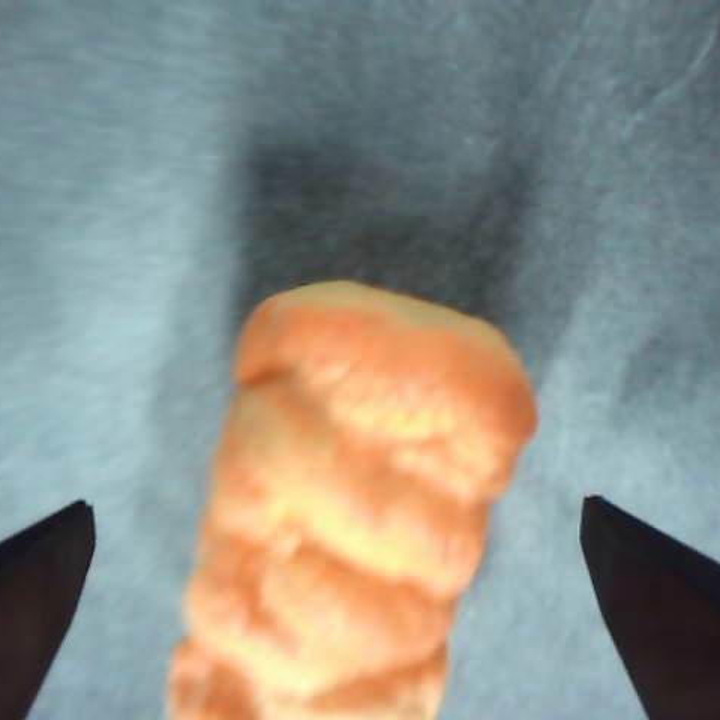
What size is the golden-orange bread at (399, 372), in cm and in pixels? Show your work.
Real span ≈ 5.1 cm
Opposite edges: (266, 301), (526, 439)
Span in the image = sqrt((526 - 266)^2 + (439 - 301)^2) = 294 px
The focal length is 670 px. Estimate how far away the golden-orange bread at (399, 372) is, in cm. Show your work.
Depth = focal length * real span / span in the image = 670 * 5.1 / 294 = 11.6 cm
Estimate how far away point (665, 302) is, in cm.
13.9
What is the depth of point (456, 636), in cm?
17.0
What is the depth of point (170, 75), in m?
0.140
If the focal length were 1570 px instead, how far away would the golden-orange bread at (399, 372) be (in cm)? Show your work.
Depth = focal length * real span / span in the image = 1570 * 5.1 / 294 = 27.2 cm
